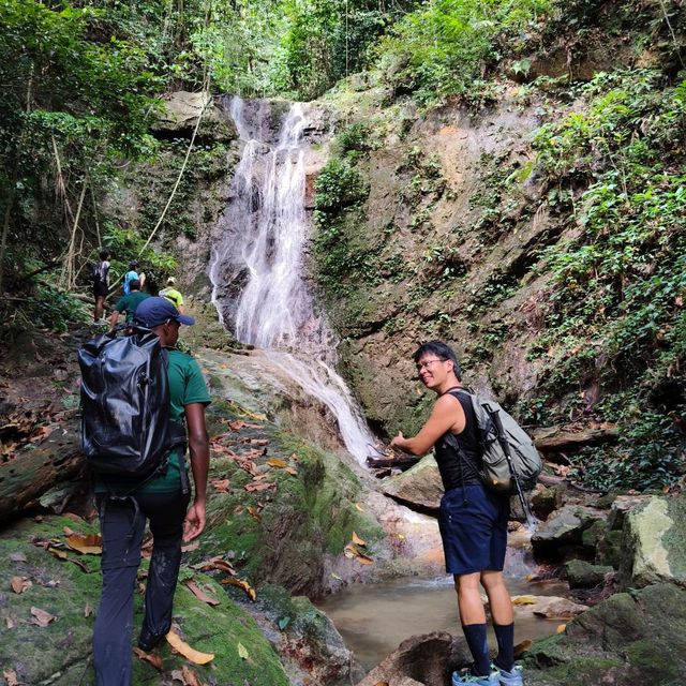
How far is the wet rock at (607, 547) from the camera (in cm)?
539.5
